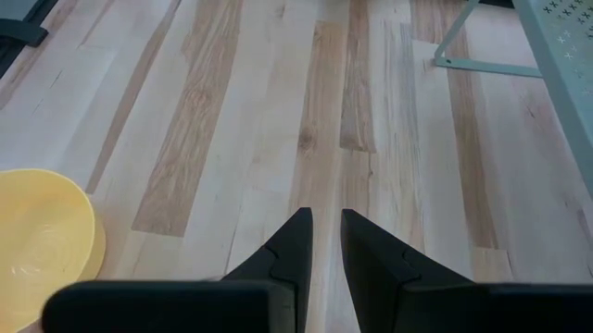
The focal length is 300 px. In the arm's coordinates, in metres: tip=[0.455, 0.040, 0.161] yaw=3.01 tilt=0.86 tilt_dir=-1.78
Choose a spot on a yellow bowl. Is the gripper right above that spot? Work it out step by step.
Yellow bowl: at (52, 232)
Going straight down, the gripper lands at: (293, 282)
Error right in the image: about -0.209 m
Error up in the image: about 0.036 m
Image right, in the arm's axes = (cos(yaw), sin(yaw)) = (cos(3.01), sin(3.01)) = (-0.991, 0.131)
Image up, in the arm's axes = (-sin(yaw), cos(yaw)) = (-0.131, -0.991)
Move = error right * image right + error up * image up = -0.209 * (-0.991, 0.131) + 0.036 * (-0.131, -0.991) = (0.202, -0.063) m
New position = tip + move = (0.455, 0.040) + (0.202, -0.063) = (0.657, -0.023) m
Length of the move = sqrt(0.202^2 + (-0.063)^2) = 0.212 m
Lined up (within 0.02 m)? 0.212 >= 0.02, so no
